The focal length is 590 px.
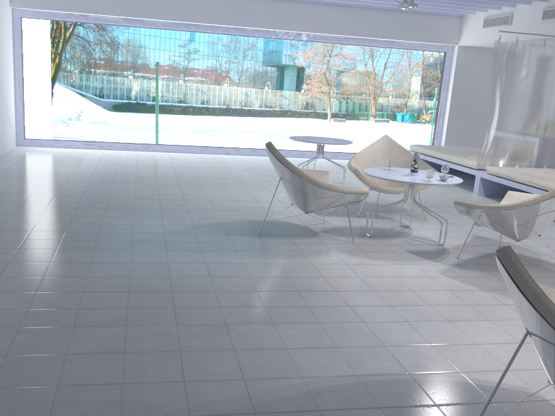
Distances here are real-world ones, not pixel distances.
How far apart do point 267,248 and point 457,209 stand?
1454 mm

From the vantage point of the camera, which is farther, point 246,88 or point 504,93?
point 246,88

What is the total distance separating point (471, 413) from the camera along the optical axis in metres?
2.35

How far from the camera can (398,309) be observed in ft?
11.1

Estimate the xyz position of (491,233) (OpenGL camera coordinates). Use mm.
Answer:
(1962, -238, -5454)

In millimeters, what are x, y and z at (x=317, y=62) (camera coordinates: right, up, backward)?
(757, 2767, -11274)

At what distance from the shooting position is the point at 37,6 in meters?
8.40

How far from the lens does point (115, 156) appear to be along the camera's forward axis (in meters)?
8.57

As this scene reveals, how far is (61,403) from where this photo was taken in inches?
85.4

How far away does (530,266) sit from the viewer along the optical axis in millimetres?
4491

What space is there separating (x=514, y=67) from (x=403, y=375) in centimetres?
566

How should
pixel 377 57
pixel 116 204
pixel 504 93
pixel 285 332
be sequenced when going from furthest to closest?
pixel 377 57, pixel 504 93, pixel 116 204, pixel 285 332

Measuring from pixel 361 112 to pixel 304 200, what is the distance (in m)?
7.41

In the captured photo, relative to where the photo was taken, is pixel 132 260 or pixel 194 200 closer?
pixel 132 260

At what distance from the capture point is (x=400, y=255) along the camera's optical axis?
451 cm

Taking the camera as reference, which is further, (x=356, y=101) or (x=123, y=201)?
(x=356, y=101)

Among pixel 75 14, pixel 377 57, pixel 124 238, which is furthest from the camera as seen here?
pixel 377 57

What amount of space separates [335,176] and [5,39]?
495 centimetres

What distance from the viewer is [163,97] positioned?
10.8 m

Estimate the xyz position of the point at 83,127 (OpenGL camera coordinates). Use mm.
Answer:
(-3518, 1455, -10586)

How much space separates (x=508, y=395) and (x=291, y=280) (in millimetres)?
1559

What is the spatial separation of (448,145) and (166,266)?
759 centimetres

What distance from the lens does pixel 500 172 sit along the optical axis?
22.8 ft
